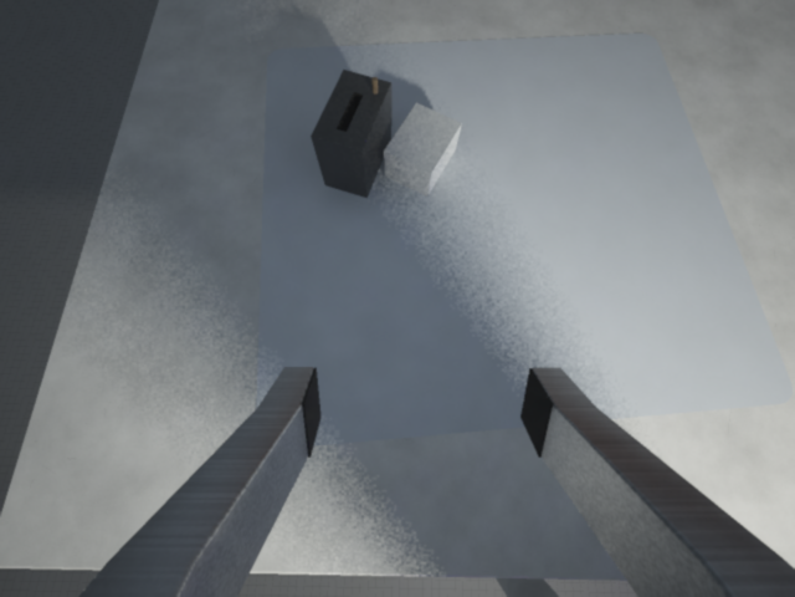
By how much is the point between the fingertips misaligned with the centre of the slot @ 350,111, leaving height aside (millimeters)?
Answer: approximately 249mm
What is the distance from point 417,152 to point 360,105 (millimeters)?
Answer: approximately 66mm
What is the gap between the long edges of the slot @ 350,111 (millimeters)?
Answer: approximately 10mm
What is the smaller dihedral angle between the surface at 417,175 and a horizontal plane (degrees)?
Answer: approximately 90°
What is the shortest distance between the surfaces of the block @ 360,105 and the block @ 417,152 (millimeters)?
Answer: approximately 8mm
